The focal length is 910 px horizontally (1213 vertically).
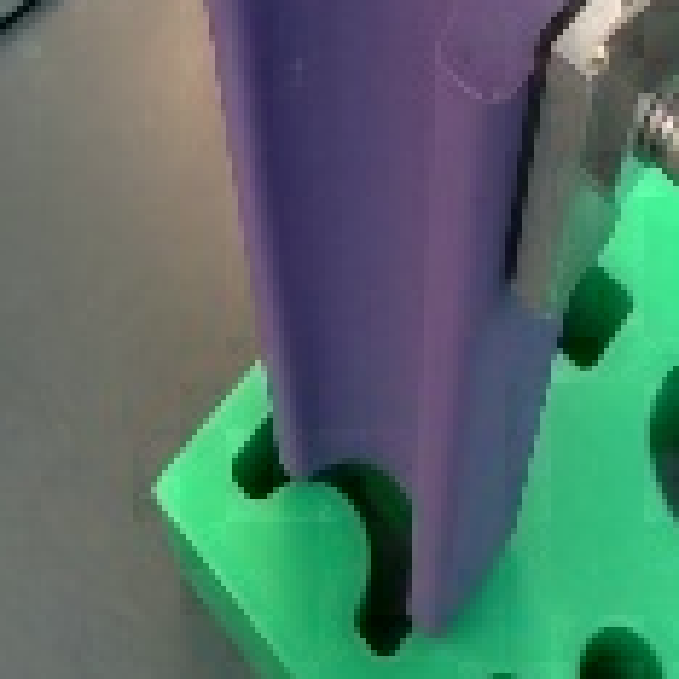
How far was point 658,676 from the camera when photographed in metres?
0.231

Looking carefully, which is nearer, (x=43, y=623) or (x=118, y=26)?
(x=43, y=623)

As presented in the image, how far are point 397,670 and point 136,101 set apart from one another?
0.222 m

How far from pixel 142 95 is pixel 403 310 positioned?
0.757ft

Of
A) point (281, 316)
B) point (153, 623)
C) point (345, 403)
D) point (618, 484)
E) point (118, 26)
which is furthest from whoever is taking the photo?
point (118, 26)

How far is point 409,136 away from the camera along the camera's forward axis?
146 mm

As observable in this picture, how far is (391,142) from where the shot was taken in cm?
14.9

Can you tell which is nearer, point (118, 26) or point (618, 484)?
point (618, 484)

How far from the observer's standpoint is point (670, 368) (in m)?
0.262

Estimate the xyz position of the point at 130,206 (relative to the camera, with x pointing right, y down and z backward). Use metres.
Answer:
(-0.082, -0.039, -0.354)

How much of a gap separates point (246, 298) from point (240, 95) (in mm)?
192

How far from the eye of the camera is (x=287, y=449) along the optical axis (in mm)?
229

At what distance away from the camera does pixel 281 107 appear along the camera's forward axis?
0.147 metres

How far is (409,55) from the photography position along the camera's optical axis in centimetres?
13.4

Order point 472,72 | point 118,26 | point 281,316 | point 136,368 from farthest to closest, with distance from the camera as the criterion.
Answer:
point 118,26, point 136,368, point 281,316, point 472,72

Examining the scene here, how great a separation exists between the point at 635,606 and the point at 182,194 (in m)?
0.206

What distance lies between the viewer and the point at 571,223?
113mm

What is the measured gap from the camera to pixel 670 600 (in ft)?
0.770

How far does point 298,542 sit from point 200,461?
0.110 ft

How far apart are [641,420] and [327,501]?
3.54 inches

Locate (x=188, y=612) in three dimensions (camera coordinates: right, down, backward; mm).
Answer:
(-48, 65, -290)

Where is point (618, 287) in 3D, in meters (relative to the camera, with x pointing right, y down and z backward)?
(0.085, -0.012, -0.276)

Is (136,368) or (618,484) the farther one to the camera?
(136,368)
